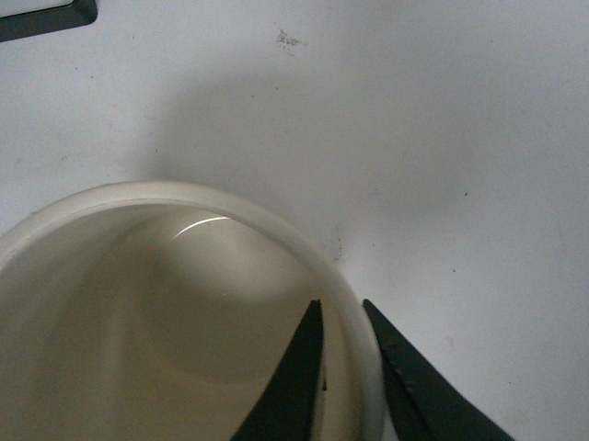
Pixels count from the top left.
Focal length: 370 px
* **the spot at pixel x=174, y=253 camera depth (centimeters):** 15.1
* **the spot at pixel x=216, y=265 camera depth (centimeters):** 15.4
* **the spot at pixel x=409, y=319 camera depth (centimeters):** 16.0
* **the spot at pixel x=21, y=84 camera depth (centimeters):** 15.5
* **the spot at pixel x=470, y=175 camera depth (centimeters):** 15.7
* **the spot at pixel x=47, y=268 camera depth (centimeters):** 8.8
